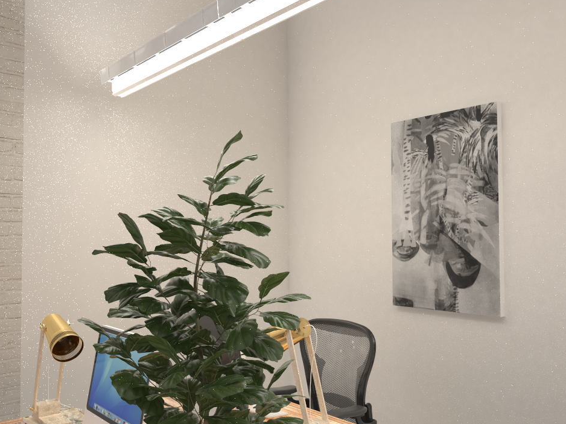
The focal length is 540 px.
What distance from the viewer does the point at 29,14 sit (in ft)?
10.2

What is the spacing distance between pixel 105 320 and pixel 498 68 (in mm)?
2752

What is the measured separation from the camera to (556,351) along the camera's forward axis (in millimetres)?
2688

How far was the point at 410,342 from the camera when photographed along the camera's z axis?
133 inches

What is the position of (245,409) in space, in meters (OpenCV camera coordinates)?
(-0.08, 0.43, 1.15)

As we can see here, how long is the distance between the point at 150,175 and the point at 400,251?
1706mm

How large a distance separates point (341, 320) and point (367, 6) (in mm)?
2179

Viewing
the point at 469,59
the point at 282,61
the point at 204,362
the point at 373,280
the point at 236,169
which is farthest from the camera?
the point at 282,61

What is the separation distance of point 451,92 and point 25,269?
2.68 m

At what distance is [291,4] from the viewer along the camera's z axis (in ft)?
6.24

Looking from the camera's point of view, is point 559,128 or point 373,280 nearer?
point 559,128

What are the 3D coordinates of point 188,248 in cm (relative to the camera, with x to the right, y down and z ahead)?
(-20, 8, 115)

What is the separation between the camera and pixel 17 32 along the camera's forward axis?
3.07m

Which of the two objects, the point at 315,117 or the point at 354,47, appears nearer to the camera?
the point at 354,47

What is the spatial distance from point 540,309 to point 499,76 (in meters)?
1.29

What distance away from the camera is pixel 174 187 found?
3658 millimetres

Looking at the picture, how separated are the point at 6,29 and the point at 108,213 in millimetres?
1168

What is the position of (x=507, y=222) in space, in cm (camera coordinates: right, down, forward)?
(123, 6, 291)

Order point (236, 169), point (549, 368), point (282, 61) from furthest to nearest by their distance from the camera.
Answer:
point (282, 61) → point (236, 169) → point (549, 368)

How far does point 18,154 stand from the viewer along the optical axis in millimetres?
3037

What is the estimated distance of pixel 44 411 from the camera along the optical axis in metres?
2.34

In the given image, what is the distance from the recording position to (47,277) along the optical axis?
3.11 meters
